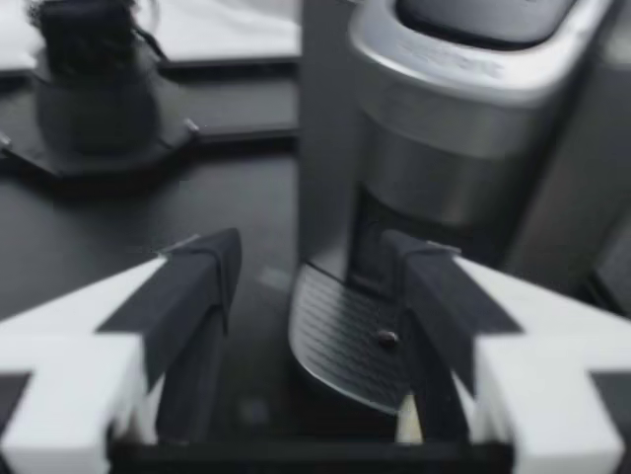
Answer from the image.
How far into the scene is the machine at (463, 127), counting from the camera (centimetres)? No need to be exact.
29 centimetres
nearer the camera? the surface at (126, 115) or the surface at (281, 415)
The surface at (281, 415)
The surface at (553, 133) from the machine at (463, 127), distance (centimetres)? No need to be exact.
9 centimetres
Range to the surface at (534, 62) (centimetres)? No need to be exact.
28 centimetres
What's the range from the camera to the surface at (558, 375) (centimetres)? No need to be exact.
6 centimetres
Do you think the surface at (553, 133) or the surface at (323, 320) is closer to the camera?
The surface at (553, 133)
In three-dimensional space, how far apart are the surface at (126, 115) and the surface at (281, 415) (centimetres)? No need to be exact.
35 centimetres
